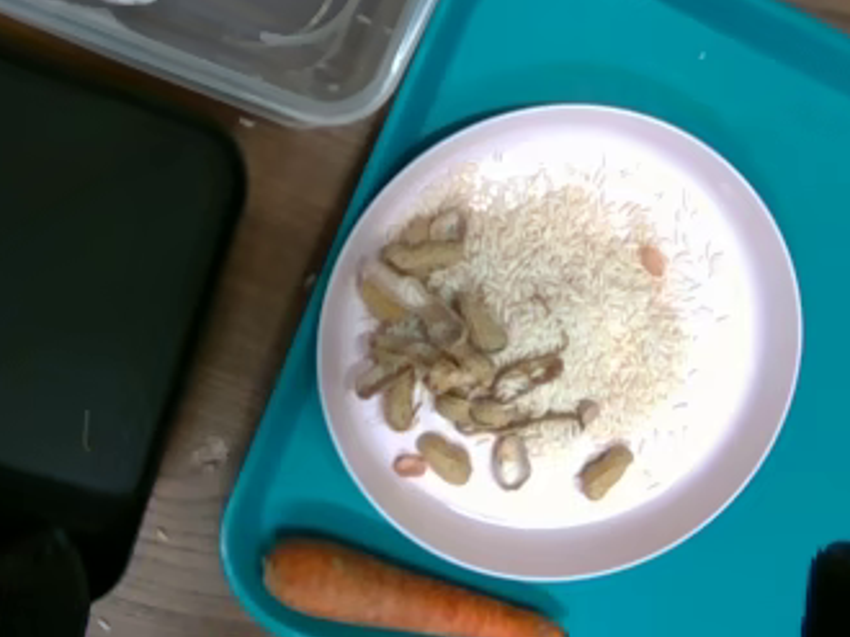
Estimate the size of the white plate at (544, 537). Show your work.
True size ≈ 18.4 cm
Opposite edges: (320, 343), (799, 343)
Apparent size = 799 − 320 = 479 px
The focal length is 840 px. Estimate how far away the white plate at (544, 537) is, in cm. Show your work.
Distance from the camera = focal length × true size / apparent size = 840 × 18.4 / 479 = 32.3 cm
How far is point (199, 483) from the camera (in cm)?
33.3
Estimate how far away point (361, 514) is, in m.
0.34
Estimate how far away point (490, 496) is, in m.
0.34
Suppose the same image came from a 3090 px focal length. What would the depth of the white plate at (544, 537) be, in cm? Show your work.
Distance from the camera = focal length × true size / apparent size = 3090 × 18.4 / 479 = 118.7 cm
